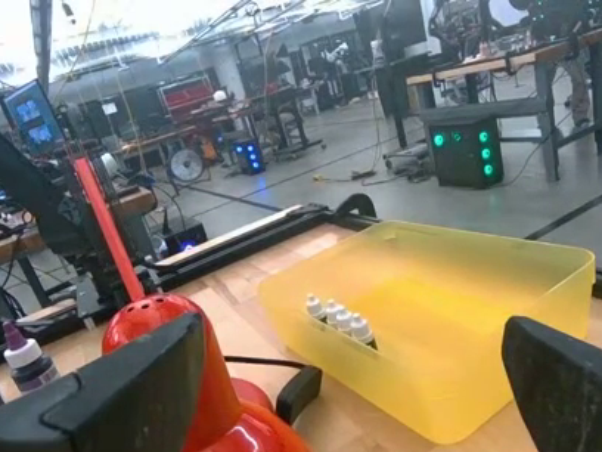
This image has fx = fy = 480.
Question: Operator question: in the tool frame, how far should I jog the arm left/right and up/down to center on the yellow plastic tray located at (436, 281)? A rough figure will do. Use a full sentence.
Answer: To line the gripper up with the yellow plastic tray located at (436, 281) in its own frame, it should move 12 centimeters to the right and 14 centimeters down.

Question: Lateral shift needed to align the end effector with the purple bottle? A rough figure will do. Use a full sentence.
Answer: The lateral shift required before the jaws line up with the purple bottle is 26 centimeters to the left.

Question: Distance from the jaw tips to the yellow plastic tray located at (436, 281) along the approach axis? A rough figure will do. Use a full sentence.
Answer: The axial distance from the jaws to the yellow plastic tray is 38 centimeters.

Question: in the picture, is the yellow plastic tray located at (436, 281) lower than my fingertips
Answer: No.

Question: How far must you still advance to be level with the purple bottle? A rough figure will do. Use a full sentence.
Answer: Projected onto the approach axis, the distance from the fingertips to the purple bottle comes to 28 centimeters.

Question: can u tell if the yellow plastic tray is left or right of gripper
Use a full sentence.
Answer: In this image, the yellow plastic tray sits on the gripper's right.

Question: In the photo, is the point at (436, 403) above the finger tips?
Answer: No.

